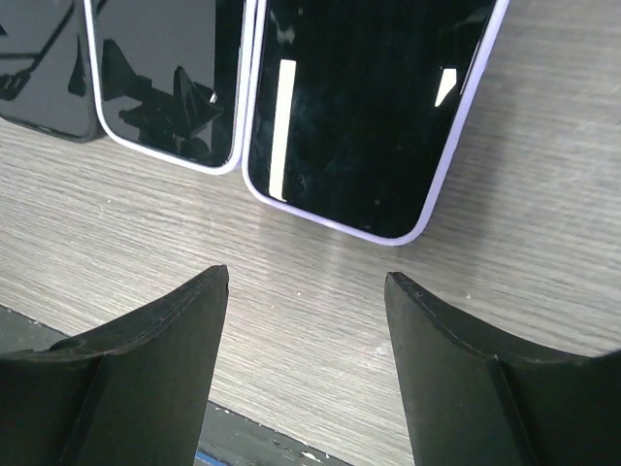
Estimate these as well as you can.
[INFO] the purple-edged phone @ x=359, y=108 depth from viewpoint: 12.5 centimeters
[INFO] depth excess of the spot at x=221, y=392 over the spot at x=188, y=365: 13.2 centimeters
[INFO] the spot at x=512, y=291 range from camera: 14.4 centimeters
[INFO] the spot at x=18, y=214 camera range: 23.8 centimeters
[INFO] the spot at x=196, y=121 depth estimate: 15.1 centimeters
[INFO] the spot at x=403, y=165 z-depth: 12.8 centimeters
